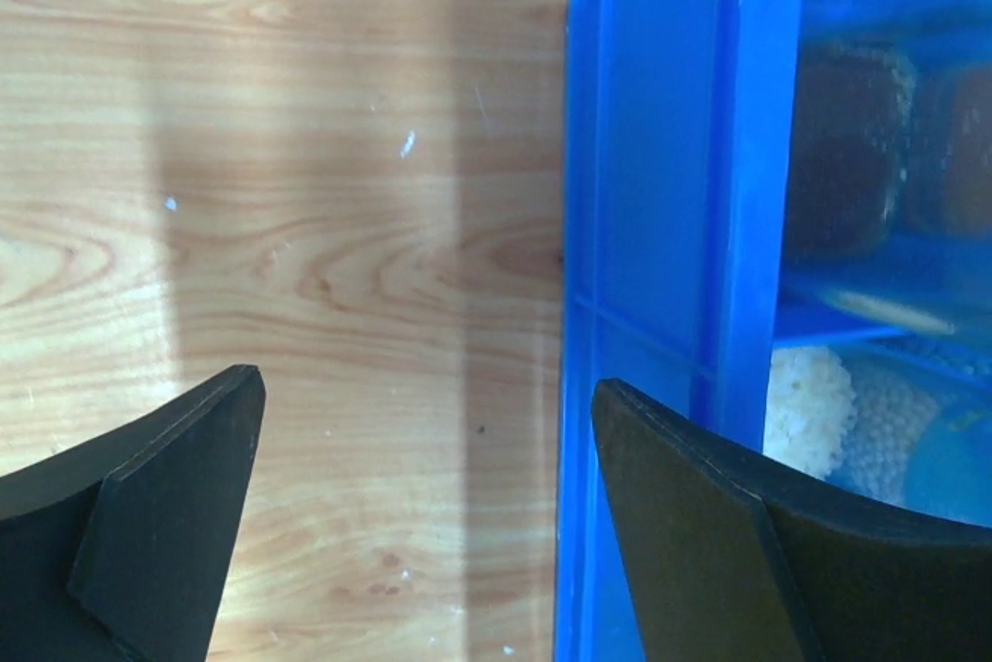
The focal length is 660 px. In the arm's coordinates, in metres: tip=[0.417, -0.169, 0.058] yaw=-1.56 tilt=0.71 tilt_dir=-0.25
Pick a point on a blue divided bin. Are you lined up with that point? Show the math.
Blue divided bin: at (691, 26)
Spot straight below the gripper: (395, 340)
Gap right in the picture ≈ 0.044 m
Gap up in the picture ≈ 0.076 m
Picture right, in the arm's axes = (cos(yaw), sin(yaw)) = (cos(-1.56), sin(-1.56)) = (0.011, -1.000)
Picture up, in the arm's axes = (-sin(yaw), cos(yaw)) = (1.000, 0.011)
Move = gap right × picture right + gap up × picture up = 0.044 × (0.011, -1.000) + 0.076 × (1.000, 0.011) = (0.076, -0.043) m
New position = tip + move = (0.417, -0.169) + (0.076, -0.043) = (0.493, -0.212) m
Length of the move = √(0.076² + (-0.043)²) = 0.087 m
Lined up (within 0.02 m)? 0.087 ≥ 0.02, so no
